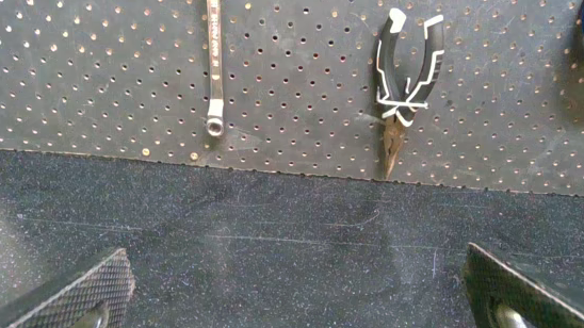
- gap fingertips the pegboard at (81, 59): 12.9 in
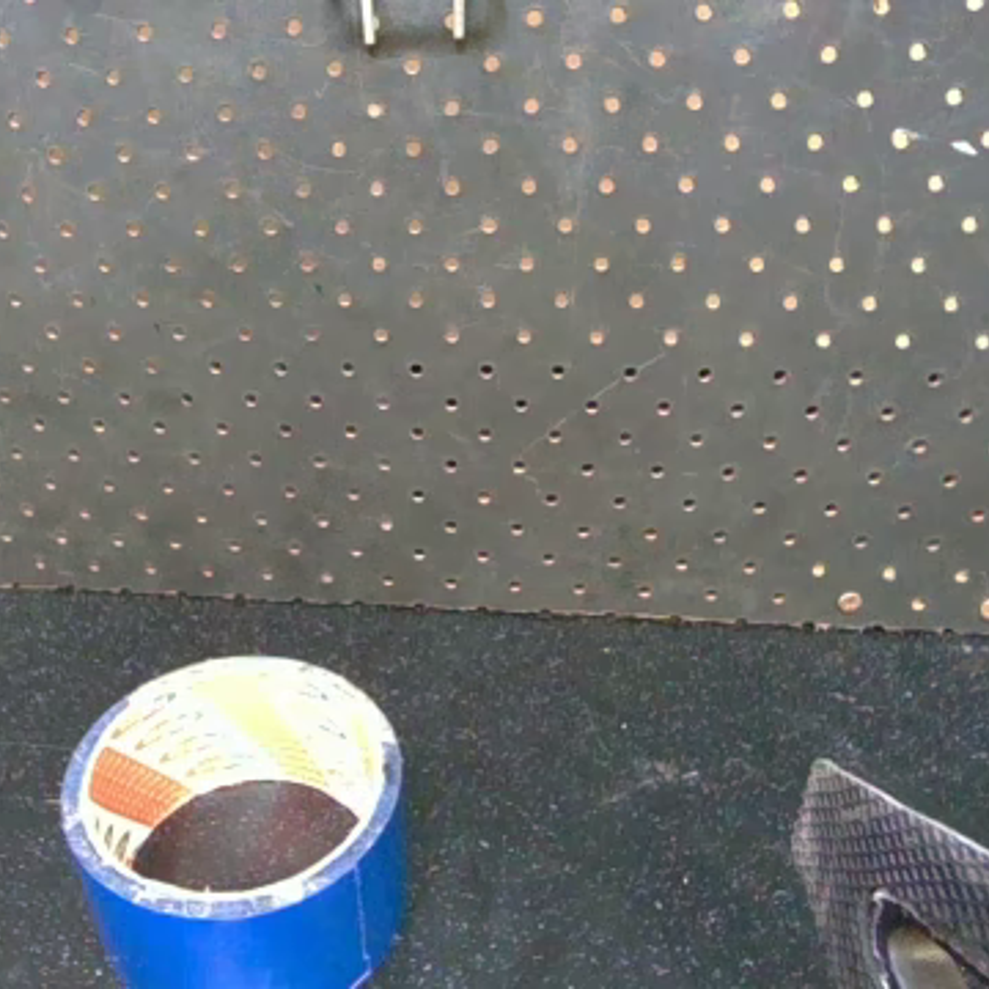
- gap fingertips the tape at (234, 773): 8.3 in
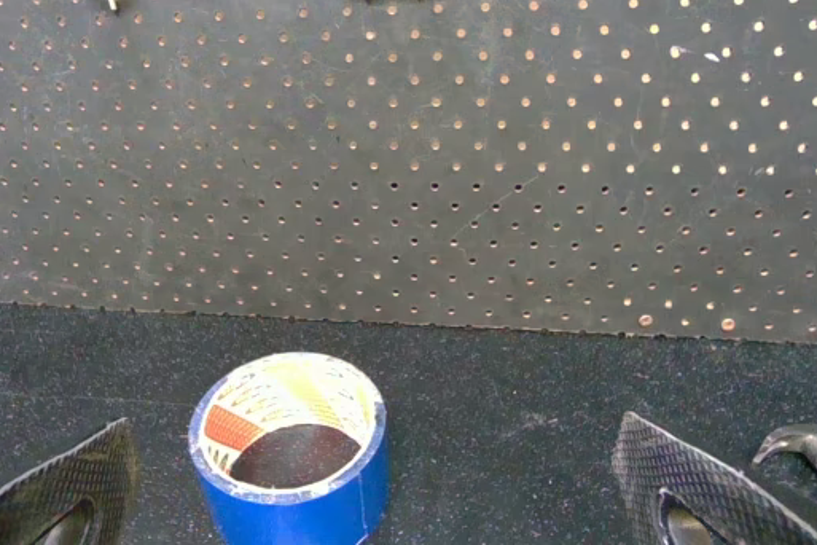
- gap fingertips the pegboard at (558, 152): 9.9 in
